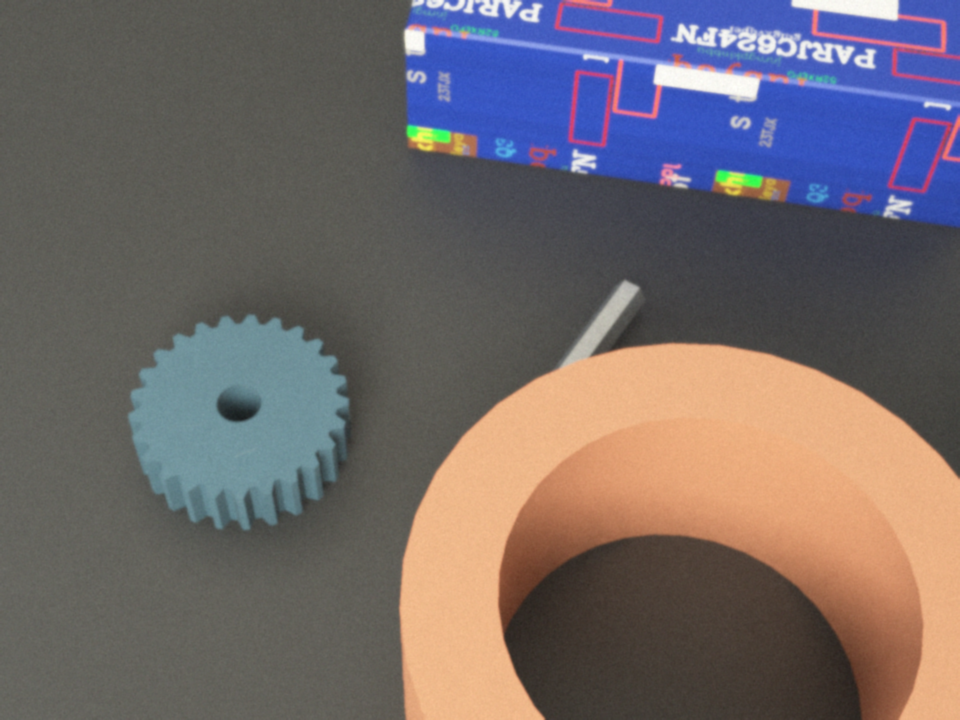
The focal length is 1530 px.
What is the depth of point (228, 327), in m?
0.348
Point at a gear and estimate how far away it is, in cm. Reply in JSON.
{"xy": [253, 450], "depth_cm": 33.0}
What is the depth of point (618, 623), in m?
0.324
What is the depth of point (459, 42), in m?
0.363
